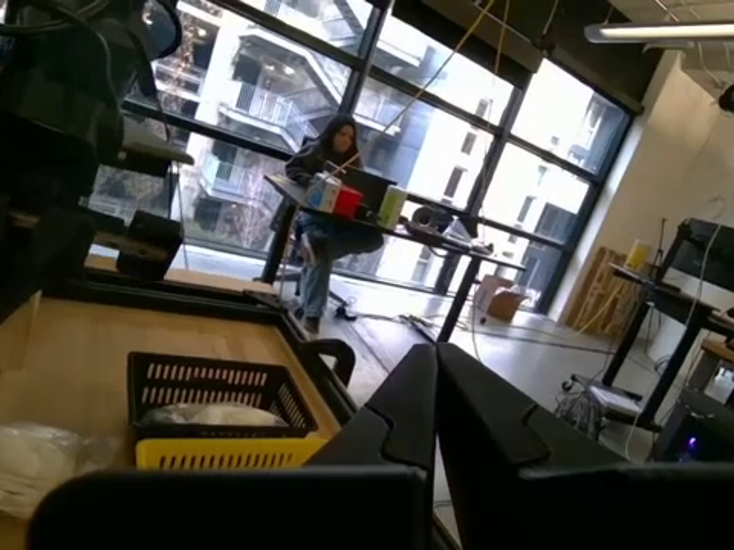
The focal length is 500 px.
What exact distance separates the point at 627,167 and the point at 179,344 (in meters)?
5.181

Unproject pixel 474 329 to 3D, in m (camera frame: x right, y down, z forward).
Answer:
(0.938, 0.471, 4.244)

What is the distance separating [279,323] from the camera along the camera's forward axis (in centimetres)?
76.6

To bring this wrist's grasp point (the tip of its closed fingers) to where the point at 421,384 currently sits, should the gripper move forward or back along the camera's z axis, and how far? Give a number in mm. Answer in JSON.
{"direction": "back", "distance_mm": 27}

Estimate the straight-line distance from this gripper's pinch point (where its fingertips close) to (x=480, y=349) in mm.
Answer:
3798

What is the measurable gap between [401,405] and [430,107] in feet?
13.892

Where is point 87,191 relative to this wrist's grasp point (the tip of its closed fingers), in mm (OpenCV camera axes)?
(-205, -75, 235)

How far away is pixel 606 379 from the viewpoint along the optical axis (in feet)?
11.324

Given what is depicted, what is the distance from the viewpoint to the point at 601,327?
5.415 meters

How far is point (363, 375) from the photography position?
272.2cm

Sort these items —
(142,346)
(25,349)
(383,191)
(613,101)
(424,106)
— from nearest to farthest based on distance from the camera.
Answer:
(25,349)
(142,346)
(383,191)
(424,106)
(613,101)

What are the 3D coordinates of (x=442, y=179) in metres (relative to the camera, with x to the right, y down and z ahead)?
(0.669, -0.836, 4.311)

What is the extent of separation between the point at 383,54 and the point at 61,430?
3.811 meters

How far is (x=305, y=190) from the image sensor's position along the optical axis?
2690mm

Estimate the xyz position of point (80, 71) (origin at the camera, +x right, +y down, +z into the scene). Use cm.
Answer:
(-17.9, -12.8, 31.7)

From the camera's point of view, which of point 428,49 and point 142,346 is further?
point 428,49

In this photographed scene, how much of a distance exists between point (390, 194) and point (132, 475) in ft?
8.663

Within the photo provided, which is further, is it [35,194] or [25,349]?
[25,349]

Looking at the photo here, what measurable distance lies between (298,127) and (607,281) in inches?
145.76

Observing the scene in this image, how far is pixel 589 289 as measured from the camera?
5.223 meters

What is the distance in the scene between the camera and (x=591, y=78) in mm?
4394

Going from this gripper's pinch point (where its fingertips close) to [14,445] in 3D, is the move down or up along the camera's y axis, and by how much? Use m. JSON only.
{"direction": "down", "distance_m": 0.100}

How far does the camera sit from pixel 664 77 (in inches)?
183.28

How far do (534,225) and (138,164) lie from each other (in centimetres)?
445.1

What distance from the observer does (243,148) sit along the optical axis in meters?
3.571

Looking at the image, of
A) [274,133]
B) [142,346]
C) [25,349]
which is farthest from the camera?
[274,133]

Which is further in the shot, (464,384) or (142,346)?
(142,346)
